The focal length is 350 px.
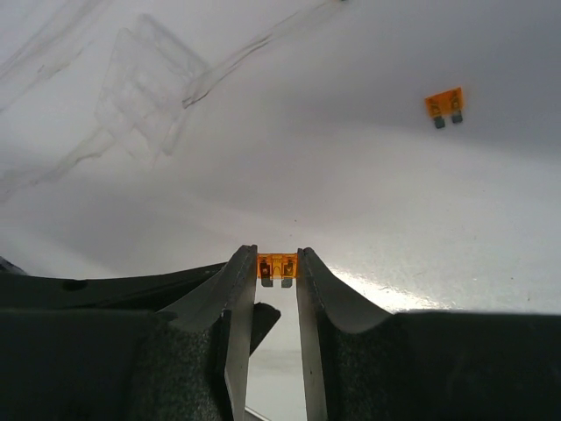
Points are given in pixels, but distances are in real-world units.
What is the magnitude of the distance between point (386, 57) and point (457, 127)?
58 mm

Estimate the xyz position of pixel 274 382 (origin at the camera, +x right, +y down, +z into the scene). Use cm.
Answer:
(-0.7, 15.0, 30.3)

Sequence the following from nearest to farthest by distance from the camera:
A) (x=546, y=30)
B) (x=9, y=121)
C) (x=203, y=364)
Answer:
(x=203, y=364), (x=546, y=30), (x=9, y=121)

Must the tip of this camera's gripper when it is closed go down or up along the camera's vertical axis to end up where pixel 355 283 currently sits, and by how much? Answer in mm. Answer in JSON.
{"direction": "down", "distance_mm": 32}

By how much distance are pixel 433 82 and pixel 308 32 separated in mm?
85

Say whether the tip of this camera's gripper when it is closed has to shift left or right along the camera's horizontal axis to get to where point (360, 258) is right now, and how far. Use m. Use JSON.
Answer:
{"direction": "right", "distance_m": 0.059}

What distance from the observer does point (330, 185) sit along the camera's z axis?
237 mm

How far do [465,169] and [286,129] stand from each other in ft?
0.386

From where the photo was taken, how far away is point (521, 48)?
0.561 ft

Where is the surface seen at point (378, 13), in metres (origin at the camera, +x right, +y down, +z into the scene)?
(0.055, -0.116, 0.199)

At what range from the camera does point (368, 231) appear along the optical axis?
23.1cm

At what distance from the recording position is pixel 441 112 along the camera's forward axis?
0.636 feet

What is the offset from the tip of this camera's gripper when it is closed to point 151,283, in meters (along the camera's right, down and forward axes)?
(-0.054, 0.014, 0.006)

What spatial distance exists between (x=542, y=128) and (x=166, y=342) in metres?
0.207

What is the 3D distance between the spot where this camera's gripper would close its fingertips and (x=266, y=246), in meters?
0.126

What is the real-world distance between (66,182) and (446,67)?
406 mm

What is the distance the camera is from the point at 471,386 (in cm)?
3.0

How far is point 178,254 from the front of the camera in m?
0.329

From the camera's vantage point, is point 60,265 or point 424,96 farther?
point 60,265

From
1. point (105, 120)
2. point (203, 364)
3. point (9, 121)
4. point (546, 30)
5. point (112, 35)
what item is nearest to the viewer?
point (203, 364)

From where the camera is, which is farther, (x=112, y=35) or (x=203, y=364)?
(x=112, y=35)

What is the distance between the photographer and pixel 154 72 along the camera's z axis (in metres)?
0.293

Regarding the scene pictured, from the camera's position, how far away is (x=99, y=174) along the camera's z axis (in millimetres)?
364

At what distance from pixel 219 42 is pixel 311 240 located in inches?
6.39

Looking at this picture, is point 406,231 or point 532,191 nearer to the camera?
point 532,191

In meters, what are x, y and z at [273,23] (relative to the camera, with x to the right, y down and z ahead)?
(-0.007, -0.128, 0.231)

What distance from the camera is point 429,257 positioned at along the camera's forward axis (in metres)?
0.215
